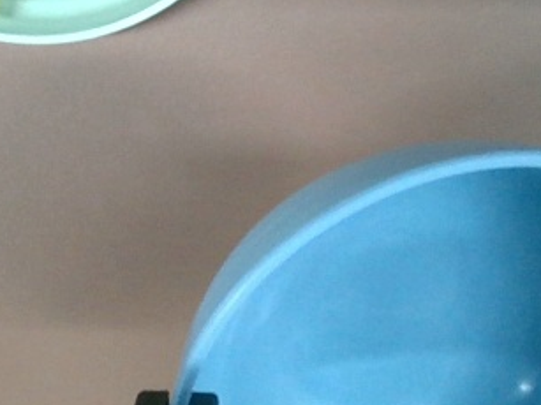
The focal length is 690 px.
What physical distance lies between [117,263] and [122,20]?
0.128 metres

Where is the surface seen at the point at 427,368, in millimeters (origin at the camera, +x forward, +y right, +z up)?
(209, 47, -50)

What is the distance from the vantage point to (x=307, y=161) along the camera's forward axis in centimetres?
31.8

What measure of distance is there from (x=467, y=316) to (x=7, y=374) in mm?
264

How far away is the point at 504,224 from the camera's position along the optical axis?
188 mm

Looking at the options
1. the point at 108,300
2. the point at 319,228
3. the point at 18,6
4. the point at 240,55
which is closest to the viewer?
the point at 319,228

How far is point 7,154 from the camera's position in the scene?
0.312 metres

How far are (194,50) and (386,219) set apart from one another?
0.145 meters

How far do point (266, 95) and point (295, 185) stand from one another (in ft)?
0.149

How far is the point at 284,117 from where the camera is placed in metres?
0.309

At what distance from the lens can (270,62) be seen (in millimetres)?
299

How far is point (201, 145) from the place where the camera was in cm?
31.3

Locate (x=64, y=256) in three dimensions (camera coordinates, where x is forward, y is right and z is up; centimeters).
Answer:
(33.5, -10.3, -2.7)

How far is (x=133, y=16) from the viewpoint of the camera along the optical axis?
26.2 cm

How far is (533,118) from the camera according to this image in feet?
1.024

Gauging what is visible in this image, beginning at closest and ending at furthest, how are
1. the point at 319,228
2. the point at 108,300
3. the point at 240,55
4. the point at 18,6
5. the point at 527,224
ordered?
the point at 319,228
the point at 527,224
the point at 18,6
the point at 240,55
the point at 108,300

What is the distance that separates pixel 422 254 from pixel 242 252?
0.064m

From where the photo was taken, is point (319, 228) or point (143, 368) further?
point (143, 368)

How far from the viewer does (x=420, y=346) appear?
8.14 inches

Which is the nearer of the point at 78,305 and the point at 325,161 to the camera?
the point at 325,161

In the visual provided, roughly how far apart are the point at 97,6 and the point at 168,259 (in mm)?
128

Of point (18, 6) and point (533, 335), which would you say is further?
point (18, 6)

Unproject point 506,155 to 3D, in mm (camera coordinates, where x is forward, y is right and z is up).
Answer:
(137, 46, 9)
